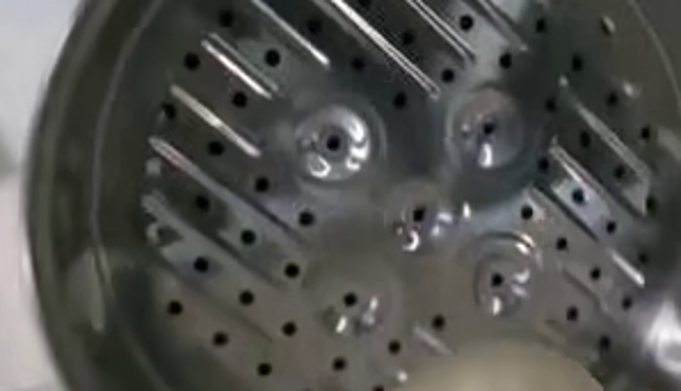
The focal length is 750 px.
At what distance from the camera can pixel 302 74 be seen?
0.320 meters

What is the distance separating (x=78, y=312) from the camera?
0.281 metres

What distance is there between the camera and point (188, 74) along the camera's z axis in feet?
1.029

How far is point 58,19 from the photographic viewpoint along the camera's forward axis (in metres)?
0.459

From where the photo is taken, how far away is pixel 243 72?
1.040 feet

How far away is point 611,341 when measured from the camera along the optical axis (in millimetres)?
329
